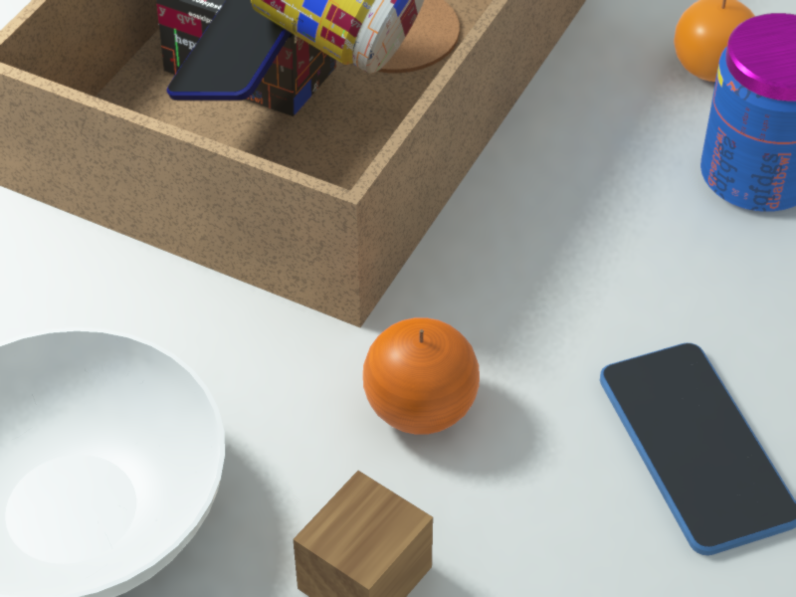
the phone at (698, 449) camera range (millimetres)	1051
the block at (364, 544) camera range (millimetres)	951
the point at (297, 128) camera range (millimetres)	1255
